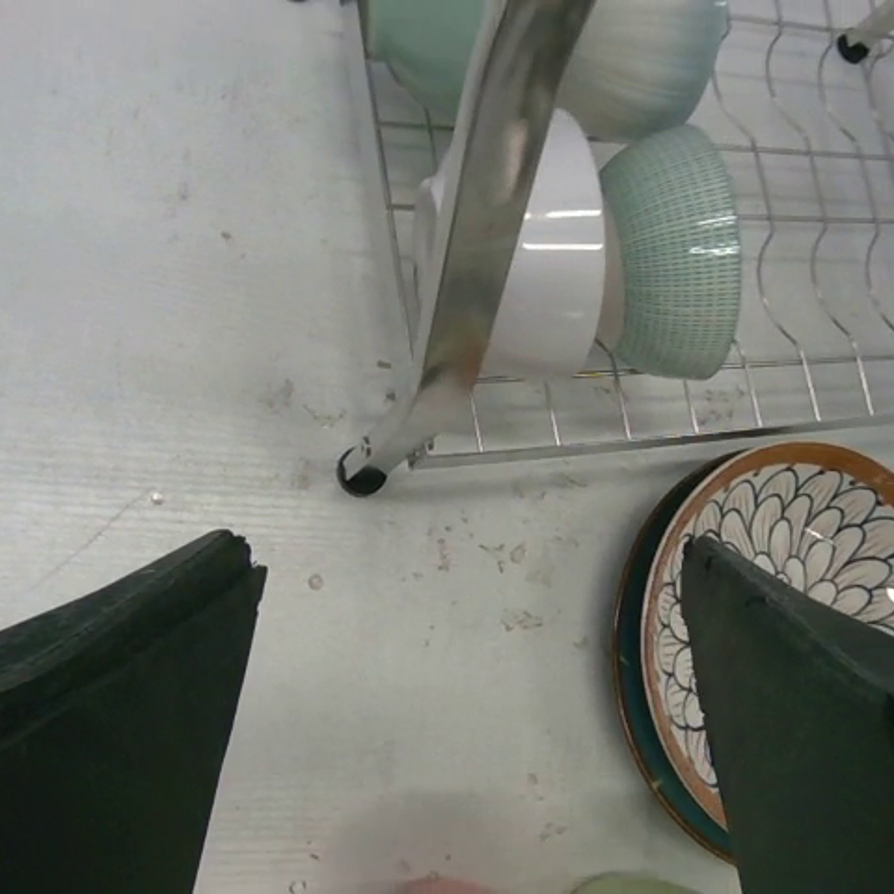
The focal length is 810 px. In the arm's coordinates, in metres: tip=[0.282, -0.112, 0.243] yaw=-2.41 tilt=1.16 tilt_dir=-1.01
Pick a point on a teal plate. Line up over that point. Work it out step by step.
Teal plate: pixel (673, 796)
Spot straight below the gripper: (296, 607)
Offset right in the picture ≈ 0.169 m
Offset up in the picture ≈ -0.083 m
Picture right, in the arm's axes = (cos(yaw), sin(yaw)) = (cos(-2.41), sin(-2.41)) = (-0.744, -0.668)
Picture up, in the arm's axes = (-sin(yaw), cos(yaw)) = (0.668, -0.744)
Move = offset right · picture right + offset up · picture up = 0.169 · (-0.744, -0.668) + (-0.083) · (0.668, -0.744) = (-0.181, -0.051) m
New position = tip + move = (0.282, -0.112) + (-0.181, -0.051) = (0.101, -0.163) m
Distance to move = √((-0.181)² + (-0.051)²) = 0.188 m
Lined up already (within 0.02 m)? 0.188 ≥ 0.02, so no
